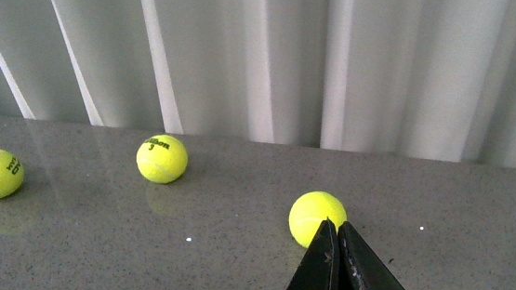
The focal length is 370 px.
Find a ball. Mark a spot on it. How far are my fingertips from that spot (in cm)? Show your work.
Where the fingertips would meet: pixel (326, 231), depth ≈ 10.0 cm
Ball: pixel (162, 157), depth ≈ 50.2 cm
Ahead = object depth − fingertip depth = 50.2 − 10.0 = 40.2 cm
Right of the fingertips ≈ -19.2 cm
Down from the fingertips ≈ -1.0 cm
Total distance = √(ahead² + right² + down²) = √(40.2² + (-19.2)² + (-1.0)²) = 44.6 cm
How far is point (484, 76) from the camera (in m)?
0.527
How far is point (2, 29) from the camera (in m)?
0.581
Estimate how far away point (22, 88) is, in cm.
64.3
